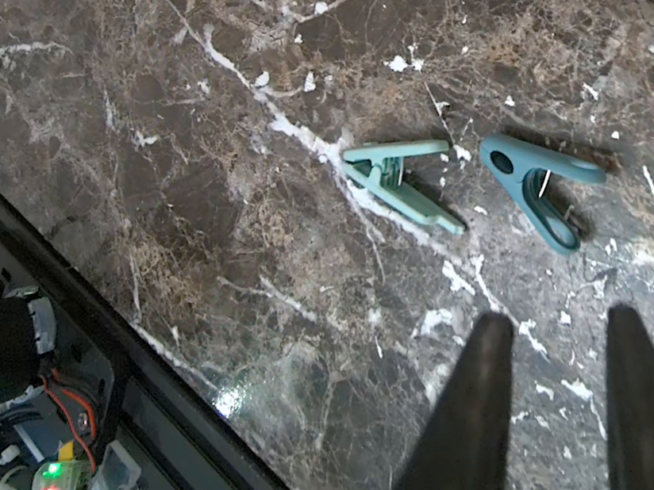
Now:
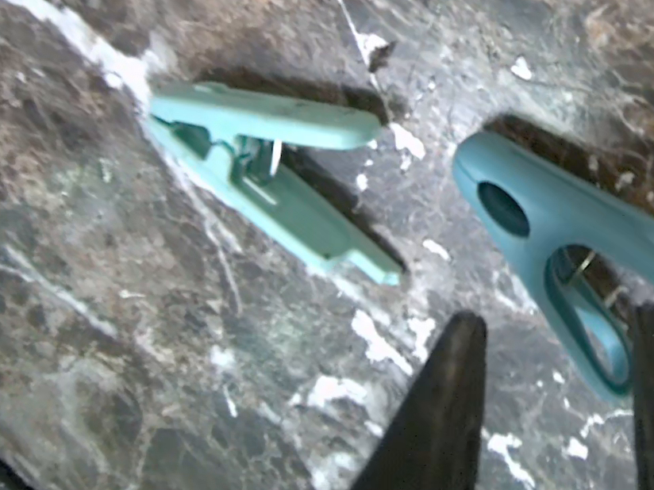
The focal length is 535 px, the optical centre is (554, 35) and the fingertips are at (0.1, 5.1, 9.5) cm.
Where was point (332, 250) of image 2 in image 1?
[429, 214]
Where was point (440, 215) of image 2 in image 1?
[481, 190]
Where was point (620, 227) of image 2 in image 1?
[558, 160]
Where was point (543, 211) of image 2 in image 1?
[517, 156]
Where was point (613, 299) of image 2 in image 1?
[568, 214]
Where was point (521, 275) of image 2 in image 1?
[522, 210]
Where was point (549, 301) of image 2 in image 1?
[532, 213]
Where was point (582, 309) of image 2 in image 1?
[551, 219]
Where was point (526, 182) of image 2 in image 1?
[510, 145]
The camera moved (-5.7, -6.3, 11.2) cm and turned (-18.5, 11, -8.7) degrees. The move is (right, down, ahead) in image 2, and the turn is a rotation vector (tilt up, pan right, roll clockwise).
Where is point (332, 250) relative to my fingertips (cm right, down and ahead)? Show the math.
Match in image 1: (429, 214)
Lens distortion: small
Without the rotation = (429, 214) rotated by (18.5, -11, 8.7) degrees = (309, 12)
Disparity in y = 12 − 250 = -238 px
Pixels from centre = 12 − 35 = -23 px
Depth = (focal length × move down − pixels from centre × move ahead) ÷ disparity = (535 × (-6.3) − (-23) × 11.2) ÷ (-238) = (-3370.5 − (-257.6)) ÷ (-238) = -3112.9 ÷ (-238) = 13.1 cm
Right of the camera ≈ -5.5 cm
Down from the camera ≈ 4.9 cm
Offset = (right, down, depth) − fingertips = (-5.5, 4.9, 13.1) − (0.1, 5.1, 9.5) = (-5.6, -0.2, 3.6) cm
If I closed now, would that point be between the fingertips? no
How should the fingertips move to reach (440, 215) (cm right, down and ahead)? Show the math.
Match in image 1: (481, 190)
Lens distortion: small
Without the rotation = (481, 190) rotated by (18.5, -11, 8.7) degrees = (366, -4)
Disparity in y = -4 − 215 = -219 px
Pixels from centre = -4 − 35 = -39 px
Depth = (focal length × move down − pixels from centre × move ahead) ÷ disparity = (535 × (-6.3) − (-39) × 11.2) ÷ (-219) = (-3370.5 − (-436.8)) ÷ (-219) = -2933.7 ÷ (-219) = 13.4 cm
Right of the camera ≈ -2.9 cm
Down from the camera ≈ 4.2 cm
Offset = (right, down, depth) − fingertips = (-2.9, 4.2, 13.4) − (0.1, 5.1, 9.5) = (-3.0, -0.9, 3.9) cm
If I closed now, would that point be between the fingertips? no
